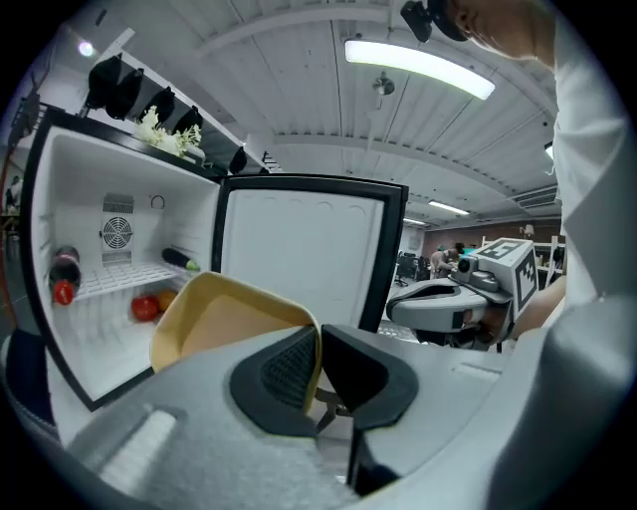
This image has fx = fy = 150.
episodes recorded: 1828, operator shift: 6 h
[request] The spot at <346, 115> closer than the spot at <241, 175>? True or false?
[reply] False
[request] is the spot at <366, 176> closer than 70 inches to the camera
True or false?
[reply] False
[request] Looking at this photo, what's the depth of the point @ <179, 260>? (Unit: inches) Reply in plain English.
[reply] The camera is 13.4 inches from the point @ <179, 260>.
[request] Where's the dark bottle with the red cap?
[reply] It's on the wire shelf inside the open fridge, on the left side.
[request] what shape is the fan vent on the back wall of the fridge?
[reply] The fan vent is round.
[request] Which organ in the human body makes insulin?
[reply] The pancreas
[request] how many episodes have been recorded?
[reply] 1828 episodes have been recorded.
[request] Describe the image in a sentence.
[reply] A gripper holds a yellowish container in front of an open mini fridge with a few items inside, while a person holds another gripper device on the right.
